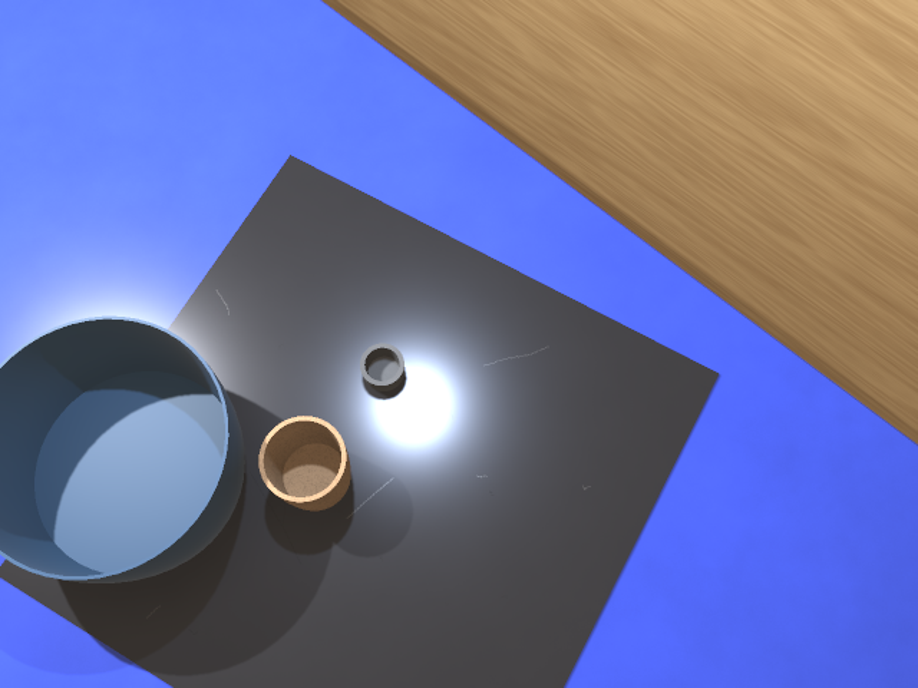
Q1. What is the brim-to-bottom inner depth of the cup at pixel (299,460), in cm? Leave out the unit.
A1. 5.0

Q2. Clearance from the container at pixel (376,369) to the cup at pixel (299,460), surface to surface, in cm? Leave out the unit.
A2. 4.4

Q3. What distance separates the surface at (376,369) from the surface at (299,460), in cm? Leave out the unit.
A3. 8.2

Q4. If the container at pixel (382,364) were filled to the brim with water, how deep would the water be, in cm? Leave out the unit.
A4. 1.6

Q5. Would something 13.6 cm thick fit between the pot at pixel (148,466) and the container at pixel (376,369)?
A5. No

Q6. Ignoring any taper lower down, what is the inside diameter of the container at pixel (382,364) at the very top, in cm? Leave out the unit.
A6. 2.4

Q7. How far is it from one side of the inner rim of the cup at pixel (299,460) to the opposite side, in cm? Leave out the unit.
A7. 4.8

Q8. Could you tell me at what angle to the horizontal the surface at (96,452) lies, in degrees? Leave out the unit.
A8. 0

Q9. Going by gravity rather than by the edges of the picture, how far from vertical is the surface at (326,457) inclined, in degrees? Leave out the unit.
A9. 90

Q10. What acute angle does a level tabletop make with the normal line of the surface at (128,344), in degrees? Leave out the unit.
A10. 6

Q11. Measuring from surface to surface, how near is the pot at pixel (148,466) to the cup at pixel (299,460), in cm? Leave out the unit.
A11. 1.3

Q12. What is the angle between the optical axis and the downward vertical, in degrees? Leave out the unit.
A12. 19

